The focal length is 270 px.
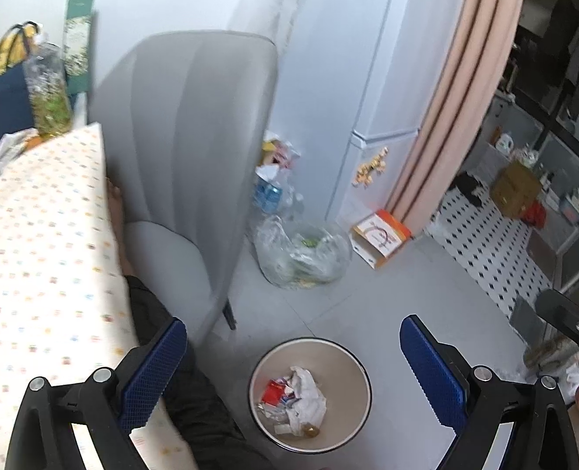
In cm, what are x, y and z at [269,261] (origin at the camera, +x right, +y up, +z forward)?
(-7.6, -10.0, 100.8)

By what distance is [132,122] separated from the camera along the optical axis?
0.491 metres

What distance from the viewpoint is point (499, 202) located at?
1881mm

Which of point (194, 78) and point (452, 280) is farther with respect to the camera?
point (452, 280)

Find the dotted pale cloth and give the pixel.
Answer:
[21,244]

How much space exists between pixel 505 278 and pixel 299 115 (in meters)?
1.590

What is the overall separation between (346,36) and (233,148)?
62.7 cm

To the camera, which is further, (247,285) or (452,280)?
(452,280)

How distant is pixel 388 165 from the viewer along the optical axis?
3.477ft

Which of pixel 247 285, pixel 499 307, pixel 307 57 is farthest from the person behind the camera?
pixel 499 307

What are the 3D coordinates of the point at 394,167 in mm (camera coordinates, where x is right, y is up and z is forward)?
(468, 306, 1114)

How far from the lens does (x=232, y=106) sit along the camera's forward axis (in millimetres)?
380

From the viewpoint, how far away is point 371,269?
121.8 cm

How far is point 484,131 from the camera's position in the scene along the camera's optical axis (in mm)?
1872

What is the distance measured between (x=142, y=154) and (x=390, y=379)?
1086 mm

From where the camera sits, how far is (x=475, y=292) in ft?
3.964

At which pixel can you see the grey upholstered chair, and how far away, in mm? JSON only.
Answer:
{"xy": [191, 152], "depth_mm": 485}

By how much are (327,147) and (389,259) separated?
0.655 m

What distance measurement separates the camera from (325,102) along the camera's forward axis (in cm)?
86.4
